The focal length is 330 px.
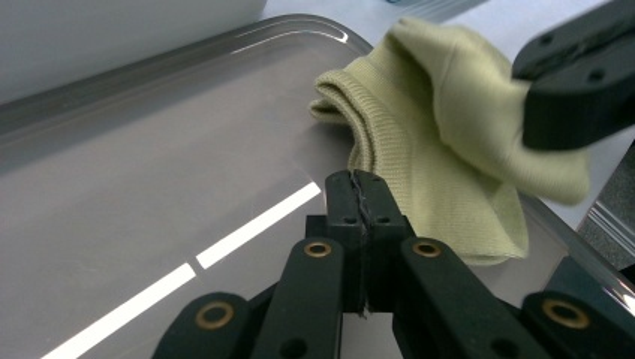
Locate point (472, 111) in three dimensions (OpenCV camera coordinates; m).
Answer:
(0.039, -0.017, 0.083)

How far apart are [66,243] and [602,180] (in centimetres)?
23.7

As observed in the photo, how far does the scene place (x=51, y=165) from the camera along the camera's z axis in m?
0.107

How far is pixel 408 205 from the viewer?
0.110 metres

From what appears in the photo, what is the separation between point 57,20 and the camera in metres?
0.098

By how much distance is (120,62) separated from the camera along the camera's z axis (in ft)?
0.403

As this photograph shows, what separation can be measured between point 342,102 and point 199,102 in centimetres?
6.1

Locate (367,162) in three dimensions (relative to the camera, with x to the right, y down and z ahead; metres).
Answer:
(0.017, -0.006, 0.109)

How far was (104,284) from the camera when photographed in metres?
0.094

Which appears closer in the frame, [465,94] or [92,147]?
[465,94]

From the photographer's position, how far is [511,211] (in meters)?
0.111

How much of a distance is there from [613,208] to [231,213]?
143.2 centimetres

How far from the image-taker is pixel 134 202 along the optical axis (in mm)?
107

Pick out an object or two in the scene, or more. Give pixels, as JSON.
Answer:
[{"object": "folded pale yellow-green sock", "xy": [451, 142]}]

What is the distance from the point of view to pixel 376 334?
0.332 ft

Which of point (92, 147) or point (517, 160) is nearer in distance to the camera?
point (517, 160)

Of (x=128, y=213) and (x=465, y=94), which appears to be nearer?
(x=465, y=94)

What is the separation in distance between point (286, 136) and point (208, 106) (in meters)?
0.034
